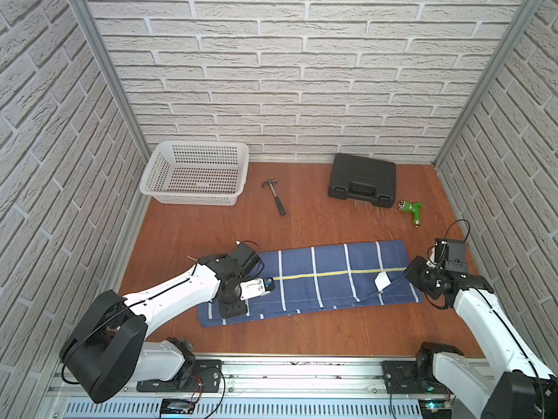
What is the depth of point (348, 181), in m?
1.094
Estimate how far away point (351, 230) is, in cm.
103.2
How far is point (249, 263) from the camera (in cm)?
71.5
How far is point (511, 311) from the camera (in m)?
0.882
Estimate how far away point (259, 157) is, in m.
1.256
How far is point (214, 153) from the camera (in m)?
1.171
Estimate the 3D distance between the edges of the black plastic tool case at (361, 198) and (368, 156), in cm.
20.4
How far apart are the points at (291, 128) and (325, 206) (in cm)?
32.3
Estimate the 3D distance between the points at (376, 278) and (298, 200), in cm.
40.4
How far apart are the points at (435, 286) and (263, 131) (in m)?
0.788
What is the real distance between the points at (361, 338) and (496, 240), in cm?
52.8
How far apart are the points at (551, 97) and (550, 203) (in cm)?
26.1
